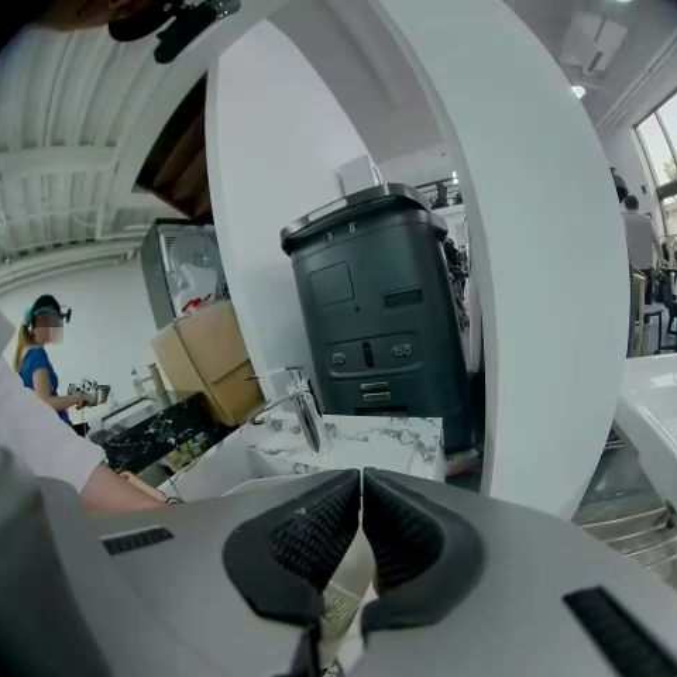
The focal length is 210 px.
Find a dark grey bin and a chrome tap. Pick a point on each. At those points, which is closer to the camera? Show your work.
Dark grey bin: pixel (378, 312), depth: about 65.5 cm
Chrome tap: pixel (303, 416), depth: about 36.7 cm
Comparison: 36.7 < 65.5
Closer to the camera: chrome tap
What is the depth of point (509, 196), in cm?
19.4
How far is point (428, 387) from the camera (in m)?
0.677
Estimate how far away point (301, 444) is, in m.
0.424
